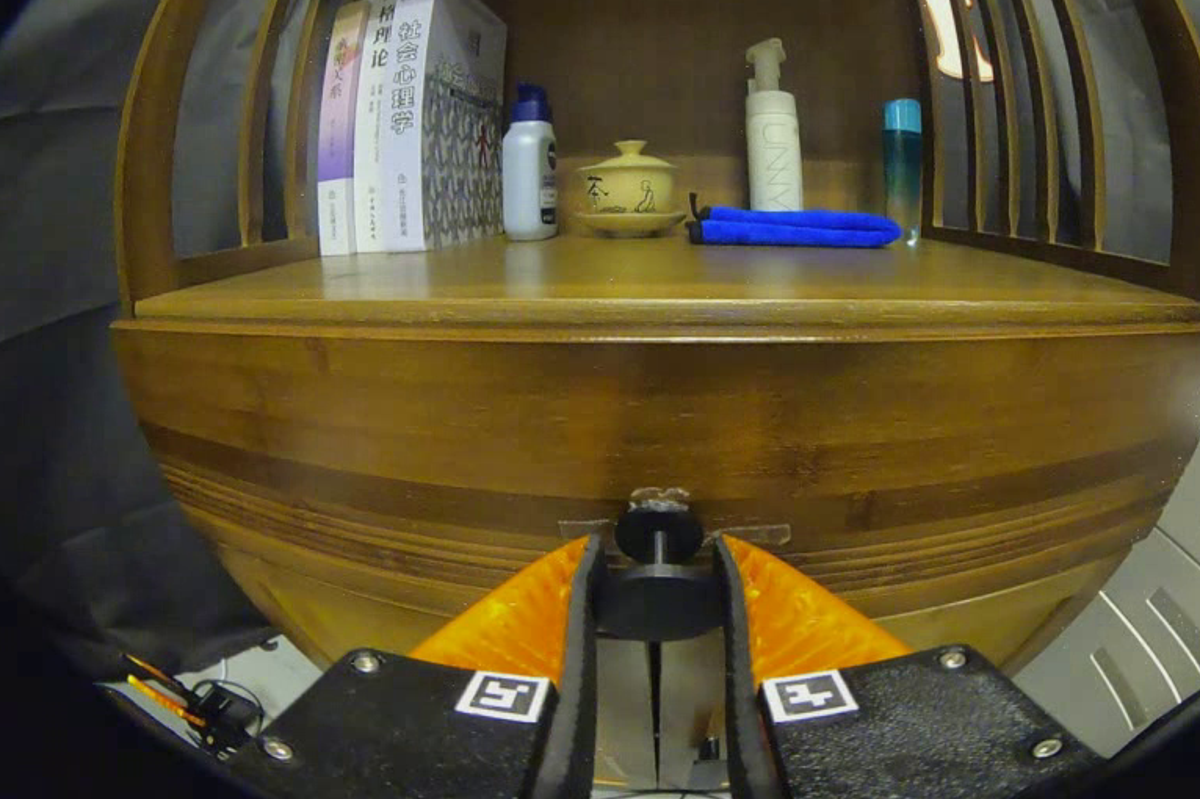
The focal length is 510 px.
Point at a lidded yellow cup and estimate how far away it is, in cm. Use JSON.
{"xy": [628, 190], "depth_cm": 36.6}
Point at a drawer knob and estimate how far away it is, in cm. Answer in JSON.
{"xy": [661, 577], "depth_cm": 12.2}
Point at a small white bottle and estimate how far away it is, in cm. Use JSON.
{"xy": [530, 163], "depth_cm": 35.7}
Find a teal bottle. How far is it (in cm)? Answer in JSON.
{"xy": [903, 159], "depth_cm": 37.7}
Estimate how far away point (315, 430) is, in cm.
16.5
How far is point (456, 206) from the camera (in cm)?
37.0
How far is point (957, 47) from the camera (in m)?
0.346
